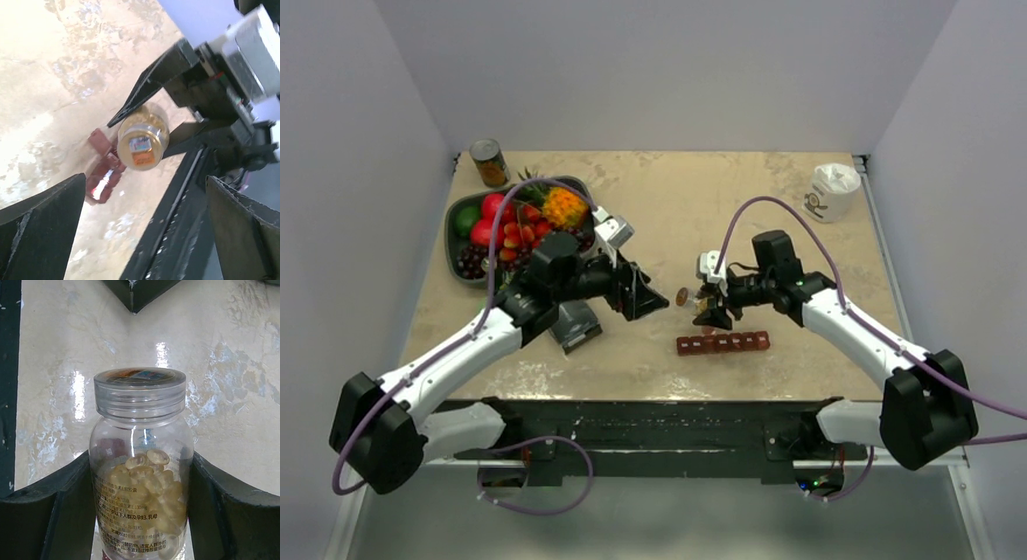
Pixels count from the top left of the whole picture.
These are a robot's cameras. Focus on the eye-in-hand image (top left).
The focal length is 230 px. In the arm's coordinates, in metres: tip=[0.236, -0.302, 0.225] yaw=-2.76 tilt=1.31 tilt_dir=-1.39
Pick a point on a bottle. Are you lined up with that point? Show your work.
Bottle: pixel (143, 136)
Going straight down, the gripper lands at: (53, 208)
Offset right in the image ≈ 0.014 m
Offset up in the image ≈ 0.043 m
Image right, in the arm's axes = (cos(yaw), sin(yaw)) = (cos(-2.76), sin(-2.76)) = (-0.928, -0.372)
Image up, in the arm's axes = (-sin(yaw), cos(yaw)) = (0.372, -0.928)
Move = offset right × image right + offset up × image up = 0.014 × (-0.928, -0.372) + 0.043 × (0.372, -0.928) = (0.003, -0.045) m
Goal = tip + move = (0.236, -0.302) + (0.003, -0.045) = (0.239, -0.347) m
Distance to move = √(0.003² + (-0.045)²) = 0.045 m
Lined up (within 0.02 m)? 0.045 ≥ 0.02, so no
